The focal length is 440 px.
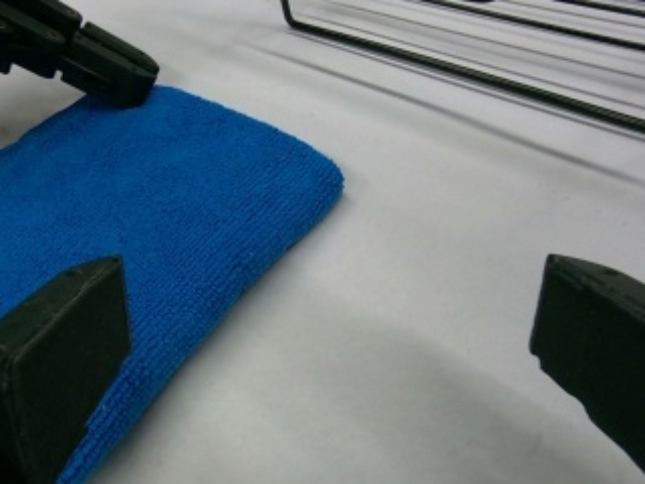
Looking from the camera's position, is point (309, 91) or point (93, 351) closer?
point (93, 351)

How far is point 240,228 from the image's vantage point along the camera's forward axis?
0.159m

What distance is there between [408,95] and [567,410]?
0.144 meters

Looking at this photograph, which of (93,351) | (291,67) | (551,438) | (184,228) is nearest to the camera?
(93,351)

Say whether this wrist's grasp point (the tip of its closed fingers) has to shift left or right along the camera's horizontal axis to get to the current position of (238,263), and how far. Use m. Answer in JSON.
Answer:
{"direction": "left", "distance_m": 0.030}

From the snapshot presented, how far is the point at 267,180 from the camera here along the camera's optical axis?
0.170 meters

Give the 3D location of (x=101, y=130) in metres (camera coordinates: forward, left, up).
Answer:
(0.203, 0.107, 0.054)

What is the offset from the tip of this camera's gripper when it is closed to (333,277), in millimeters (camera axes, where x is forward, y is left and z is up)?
(44, -3, -6)

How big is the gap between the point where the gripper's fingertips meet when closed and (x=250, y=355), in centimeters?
5.0

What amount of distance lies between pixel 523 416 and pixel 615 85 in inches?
5.91

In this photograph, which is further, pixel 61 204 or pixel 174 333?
pixel 61 204

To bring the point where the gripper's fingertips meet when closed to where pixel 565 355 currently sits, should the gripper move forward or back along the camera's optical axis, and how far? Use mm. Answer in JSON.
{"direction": "back", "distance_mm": 26}

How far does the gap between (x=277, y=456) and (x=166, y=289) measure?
0.063 m

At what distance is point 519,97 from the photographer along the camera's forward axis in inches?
7.77

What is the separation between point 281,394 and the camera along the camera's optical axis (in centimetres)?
13.5

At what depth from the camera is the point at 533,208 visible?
6.43 inches

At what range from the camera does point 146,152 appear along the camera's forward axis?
19.1 cm

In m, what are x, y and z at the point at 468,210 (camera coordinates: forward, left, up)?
(0.166, -0.054, 0.012)

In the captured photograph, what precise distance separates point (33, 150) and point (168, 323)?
0.135m

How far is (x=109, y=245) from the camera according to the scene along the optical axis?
16.1 centimetres

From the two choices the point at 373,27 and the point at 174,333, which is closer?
the point at 174,333

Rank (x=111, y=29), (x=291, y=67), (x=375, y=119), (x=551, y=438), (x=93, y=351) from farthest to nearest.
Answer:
(x=111, y=29) > (x=291, y=67) > (x=375, y=119) > (x=551, y=438) > (x=93, y=351)

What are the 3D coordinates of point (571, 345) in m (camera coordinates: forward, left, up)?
(0.085, -0.046, -0.019)

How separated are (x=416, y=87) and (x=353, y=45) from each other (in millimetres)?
51

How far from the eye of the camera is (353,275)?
157mm

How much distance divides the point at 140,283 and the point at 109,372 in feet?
0.234

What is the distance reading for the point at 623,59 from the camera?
0.202m
